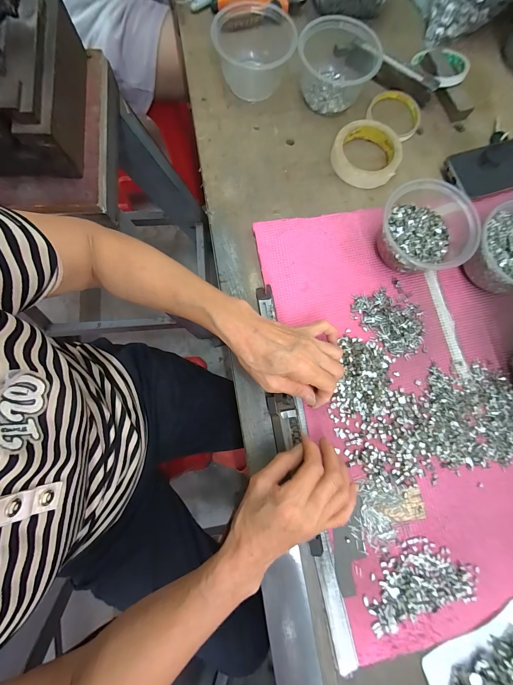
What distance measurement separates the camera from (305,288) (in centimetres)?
37.1

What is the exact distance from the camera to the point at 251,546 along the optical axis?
0.833 feet

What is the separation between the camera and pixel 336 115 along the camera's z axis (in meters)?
0.431

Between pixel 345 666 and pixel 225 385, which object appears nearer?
pixel 345 666

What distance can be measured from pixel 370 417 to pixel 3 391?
14.03 inches

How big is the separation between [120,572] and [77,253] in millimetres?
463

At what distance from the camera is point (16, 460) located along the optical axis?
20.2cm

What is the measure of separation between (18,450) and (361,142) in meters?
0.558

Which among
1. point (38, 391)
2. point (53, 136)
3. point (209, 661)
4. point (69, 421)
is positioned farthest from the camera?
point (209, 661)

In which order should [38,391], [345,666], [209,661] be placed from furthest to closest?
[209,661], [345,666], [38,391]

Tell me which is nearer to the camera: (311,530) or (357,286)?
(311,530)

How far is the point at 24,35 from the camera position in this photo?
1.197 feet

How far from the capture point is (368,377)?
0.339m

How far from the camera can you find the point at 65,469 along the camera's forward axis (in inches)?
10.17

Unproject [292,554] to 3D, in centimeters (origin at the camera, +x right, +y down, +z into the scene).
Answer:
(4.1, 24.2, 31.7)

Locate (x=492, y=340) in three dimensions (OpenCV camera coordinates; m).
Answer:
(0.316, -0.002, 0.372)

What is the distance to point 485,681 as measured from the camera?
0.291m

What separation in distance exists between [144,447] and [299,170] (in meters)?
0.480

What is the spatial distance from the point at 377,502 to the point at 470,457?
129 millimetres

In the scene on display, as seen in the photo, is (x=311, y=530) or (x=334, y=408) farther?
(x=334, y=408)

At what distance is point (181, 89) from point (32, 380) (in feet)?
2.667

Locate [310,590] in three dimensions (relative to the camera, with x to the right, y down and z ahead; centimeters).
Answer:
(6.1, 28.1, 31.5)

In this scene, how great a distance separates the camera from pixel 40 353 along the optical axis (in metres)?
0.247
